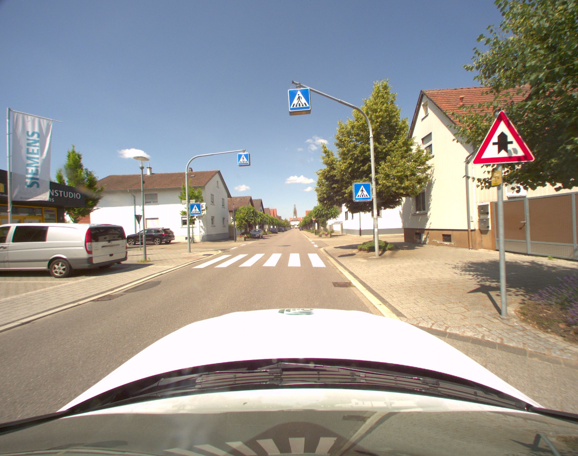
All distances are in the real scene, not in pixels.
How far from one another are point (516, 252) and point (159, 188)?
97.1 feet

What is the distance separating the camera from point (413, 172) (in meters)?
10.8

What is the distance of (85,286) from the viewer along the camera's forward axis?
627cm

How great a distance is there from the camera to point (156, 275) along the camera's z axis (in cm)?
773

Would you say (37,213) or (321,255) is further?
(37,213)

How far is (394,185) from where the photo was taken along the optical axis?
937 centimetres

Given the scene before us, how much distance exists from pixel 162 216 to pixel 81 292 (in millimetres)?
22856

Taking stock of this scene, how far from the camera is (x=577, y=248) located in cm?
580

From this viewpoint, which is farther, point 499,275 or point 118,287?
point 118,287

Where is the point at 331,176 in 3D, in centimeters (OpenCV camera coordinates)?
(205, -264, 1148)

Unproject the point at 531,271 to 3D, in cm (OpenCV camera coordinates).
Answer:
(598, 110, 542)

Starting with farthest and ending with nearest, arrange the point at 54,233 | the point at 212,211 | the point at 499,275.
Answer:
the point at 212,211 → the point at 54,233 → the point at 499,275

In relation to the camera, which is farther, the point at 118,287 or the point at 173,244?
the point at 173,244

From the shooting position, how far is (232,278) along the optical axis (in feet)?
21.6

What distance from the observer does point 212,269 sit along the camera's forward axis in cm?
832

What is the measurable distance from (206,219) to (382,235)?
69.1ft

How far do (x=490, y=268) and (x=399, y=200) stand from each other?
6.92 meters

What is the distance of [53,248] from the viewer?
735 cm

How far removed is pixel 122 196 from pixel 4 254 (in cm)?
2222

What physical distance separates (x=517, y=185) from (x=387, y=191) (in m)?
6.69

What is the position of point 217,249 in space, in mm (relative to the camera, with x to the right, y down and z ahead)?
(-5955, 1736, 17028)

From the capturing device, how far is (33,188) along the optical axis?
10063 millimetres

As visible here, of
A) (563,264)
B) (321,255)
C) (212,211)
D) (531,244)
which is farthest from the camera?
(212,211)
